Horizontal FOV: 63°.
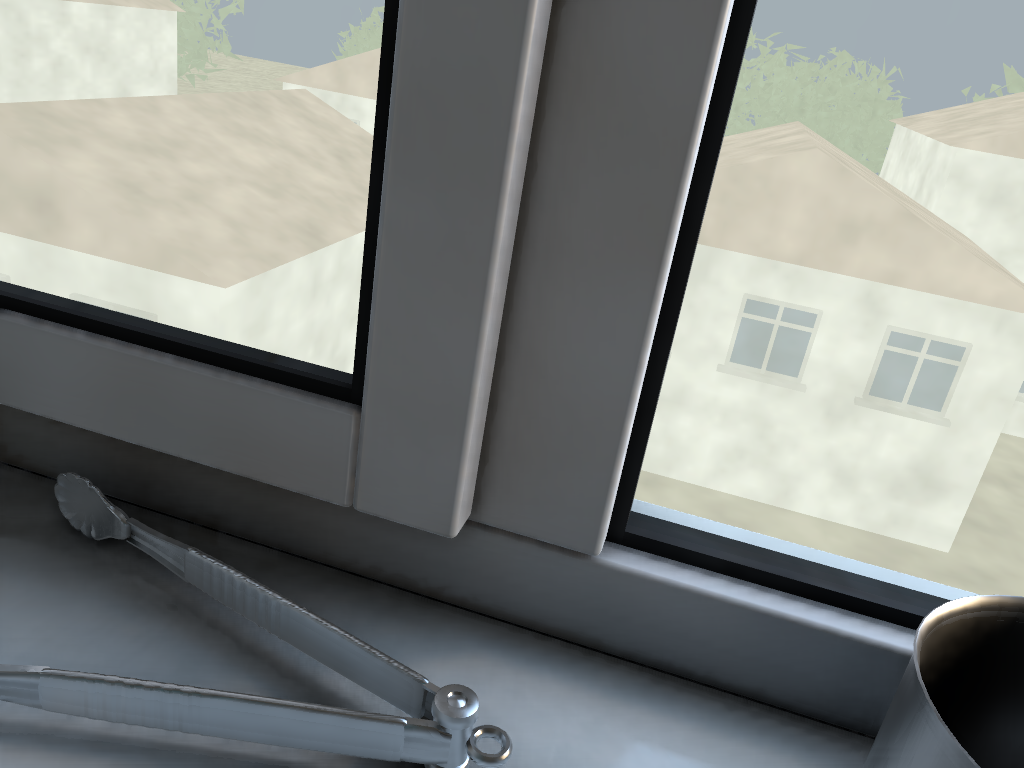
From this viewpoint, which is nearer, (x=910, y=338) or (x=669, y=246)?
(x=669, y=246)

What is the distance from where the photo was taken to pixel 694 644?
0.340m

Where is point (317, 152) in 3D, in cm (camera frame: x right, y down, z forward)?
(-312.3, -371.7, 1329.7)

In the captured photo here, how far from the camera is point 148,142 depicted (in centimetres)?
1046.2

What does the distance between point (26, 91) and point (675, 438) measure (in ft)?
61.588

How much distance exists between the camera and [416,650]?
0.336 metres

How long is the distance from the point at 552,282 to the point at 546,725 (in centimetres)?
16.5

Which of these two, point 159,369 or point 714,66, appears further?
point 159,369

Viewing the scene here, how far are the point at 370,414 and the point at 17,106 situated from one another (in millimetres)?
11164

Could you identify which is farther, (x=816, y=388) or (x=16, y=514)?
(x=816, y=388)

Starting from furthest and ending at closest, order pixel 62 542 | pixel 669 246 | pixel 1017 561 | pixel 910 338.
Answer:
pixel 1017 561 → pixel 910 338 → pixel 62 542 → pixel 669 246

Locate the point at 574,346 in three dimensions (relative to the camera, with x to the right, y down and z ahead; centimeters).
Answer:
(2.3, -1.4, 30.9)

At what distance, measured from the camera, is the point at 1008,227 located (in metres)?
16.094

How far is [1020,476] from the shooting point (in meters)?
15.513

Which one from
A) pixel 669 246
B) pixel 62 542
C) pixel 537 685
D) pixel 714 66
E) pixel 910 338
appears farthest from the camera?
pixel 910 338

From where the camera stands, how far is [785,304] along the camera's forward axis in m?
11.810

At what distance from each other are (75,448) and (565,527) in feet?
0.785

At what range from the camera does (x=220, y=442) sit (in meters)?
0.340

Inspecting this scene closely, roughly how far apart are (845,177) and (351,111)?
1378.5 centimetres

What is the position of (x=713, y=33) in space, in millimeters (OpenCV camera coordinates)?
(63, -110, 260)

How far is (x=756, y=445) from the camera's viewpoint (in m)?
12.716

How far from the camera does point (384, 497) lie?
32.7 centimetres

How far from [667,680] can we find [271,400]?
19.8 cm
